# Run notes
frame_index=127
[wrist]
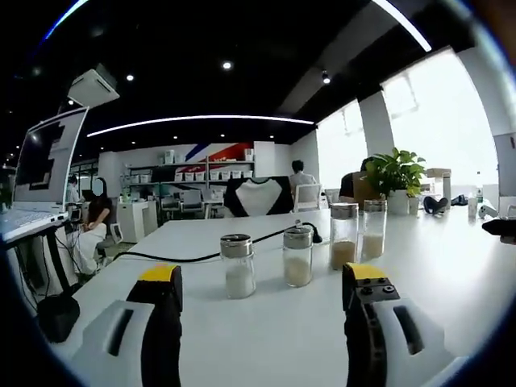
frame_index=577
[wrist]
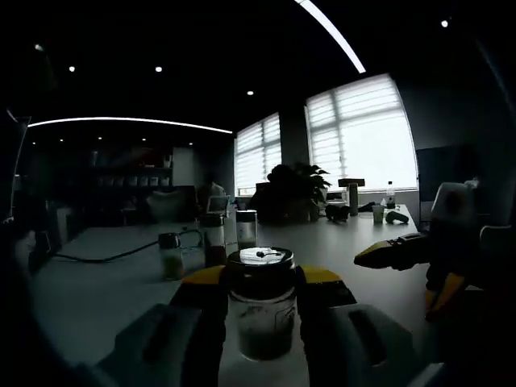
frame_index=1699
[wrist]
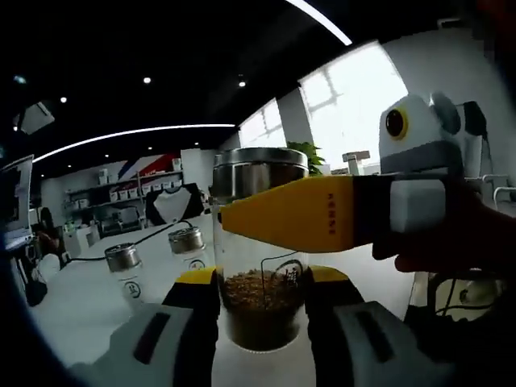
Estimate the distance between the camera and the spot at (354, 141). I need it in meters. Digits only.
2.1
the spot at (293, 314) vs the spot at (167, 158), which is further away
spot at (167, 158)
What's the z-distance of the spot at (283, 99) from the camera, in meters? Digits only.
2.9
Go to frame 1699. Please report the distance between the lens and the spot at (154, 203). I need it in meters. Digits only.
1.1
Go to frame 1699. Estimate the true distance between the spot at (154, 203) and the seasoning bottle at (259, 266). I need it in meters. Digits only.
1.3
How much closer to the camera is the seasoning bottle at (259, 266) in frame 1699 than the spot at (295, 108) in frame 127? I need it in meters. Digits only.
3.5
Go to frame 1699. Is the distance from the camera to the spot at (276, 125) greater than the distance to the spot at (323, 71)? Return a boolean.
true
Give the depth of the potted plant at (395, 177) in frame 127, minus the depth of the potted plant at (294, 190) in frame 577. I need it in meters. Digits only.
-0.3
